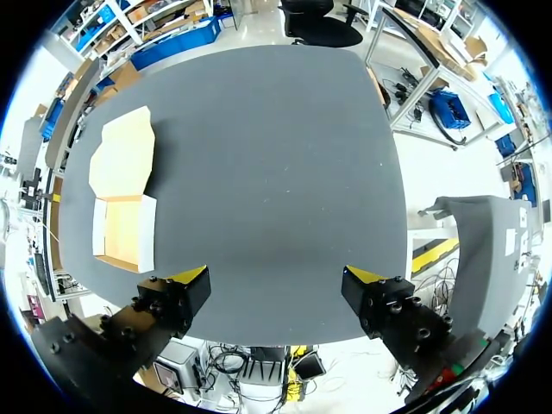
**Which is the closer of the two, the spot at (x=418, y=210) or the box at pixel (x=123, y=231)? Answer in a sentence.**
From the camera's viewpoint, the closer of the spot at (x=418, y=210) and the box at pixel (x=123, y=231) is the box at pixel (x=123, y=231).

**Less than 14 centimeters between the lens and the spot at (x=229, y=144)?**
no

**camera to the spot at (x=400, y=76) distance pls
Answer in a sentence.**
In this image, the depth of the spot at (x=400, y=76) is roughly 102.1 centimeters.

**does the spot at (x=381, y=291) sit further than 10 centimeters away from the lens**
no

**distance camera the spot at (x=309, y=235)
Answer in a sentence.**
Along the camera's viewing axis, the spot at (x=309, y=235) is 27.4 centimeters out.

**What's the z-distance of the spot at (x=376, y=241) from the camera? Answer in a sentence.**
Measured from the camera, the spot at (x=376, y=241) is 26.6 centimeters away.

